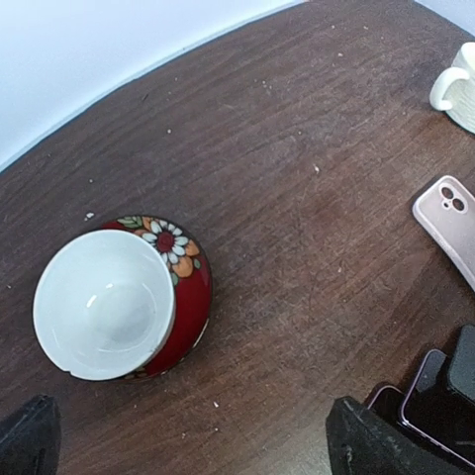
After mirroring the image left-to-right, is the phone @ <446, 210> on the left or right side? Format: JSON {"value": "left"}
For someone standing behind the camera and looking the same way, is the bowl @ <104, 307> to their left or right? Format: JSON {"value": "left"}
